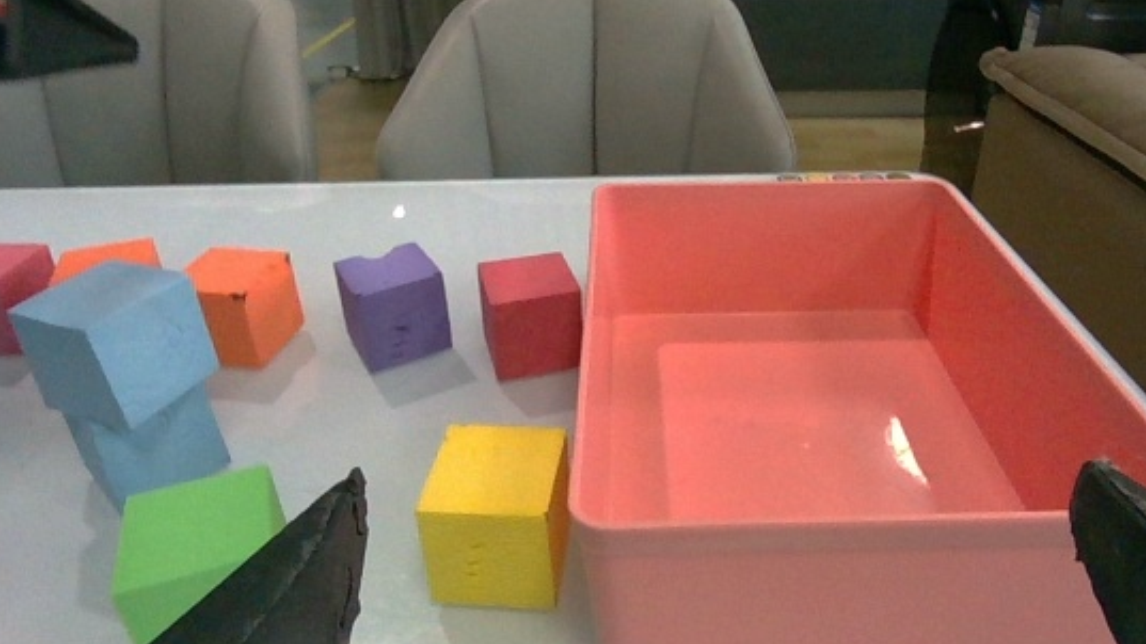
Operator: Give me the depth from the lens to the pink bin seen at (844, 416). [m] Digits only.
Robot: 0.528
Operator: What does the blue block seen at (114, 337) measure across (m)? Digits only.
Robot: 0.086
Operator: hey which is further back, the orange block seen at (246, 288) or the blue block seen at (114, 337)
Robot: orange block
